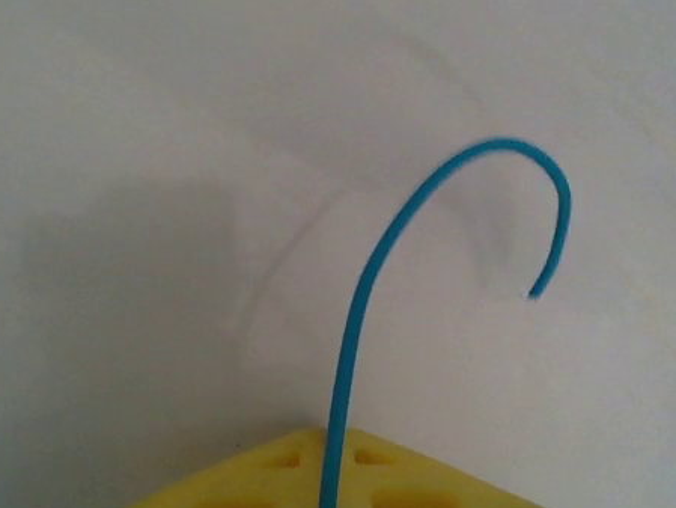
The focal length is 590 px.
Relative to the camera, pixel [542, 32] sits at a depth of 108 mm.
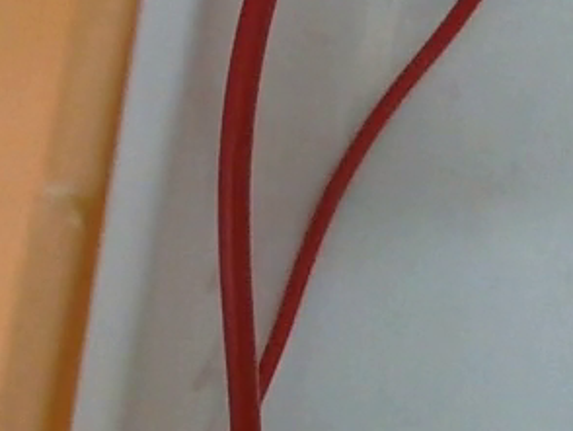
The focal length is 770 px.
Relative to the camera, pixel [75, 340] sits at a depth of 138 mm.
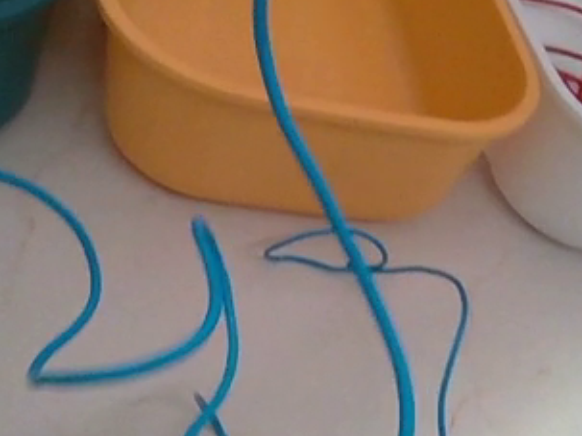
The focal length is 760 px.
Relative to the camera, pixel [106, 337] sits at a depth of 231 mm.
